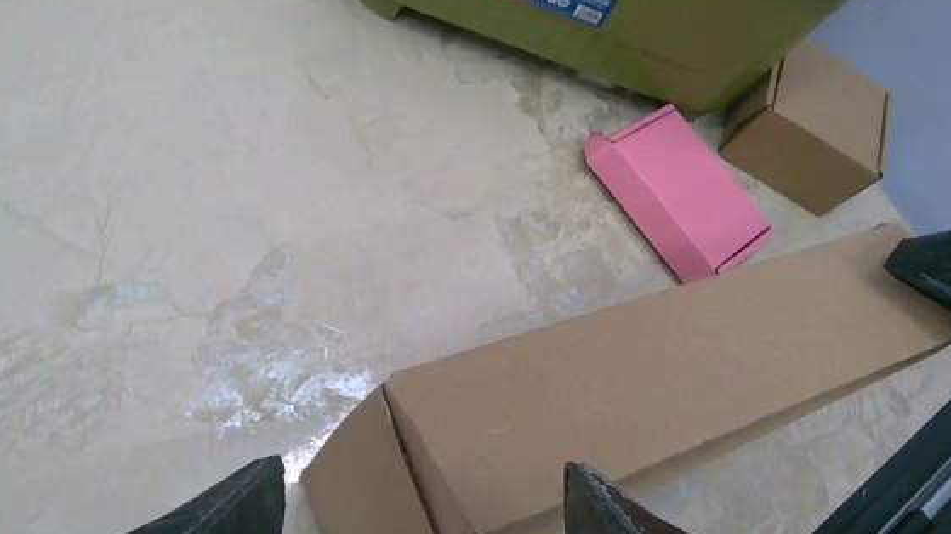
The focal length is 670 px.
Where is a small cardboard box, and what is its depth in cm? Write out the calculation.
Position in the image: (808, 131)
Edges: (752, 90), (882, 170)
Span in the image = sqrt((882 - 752)**2 + (170 - 90)**2) = 153 px
Real span ~ 12.1 cm
Depth = focal length * real span / span in the image = 670 * 12.1 / 153 = 53.0 cm
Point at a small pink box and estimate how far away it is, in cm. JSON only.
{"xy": [683, 199], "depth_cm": 48.5}
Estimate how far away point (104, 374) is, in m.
0.35
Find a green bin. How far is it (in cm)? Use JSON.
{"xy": [679, 28], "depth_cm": 44.9}
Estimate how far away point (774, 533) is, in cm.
44.5
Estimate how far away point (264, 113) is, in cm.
42.9
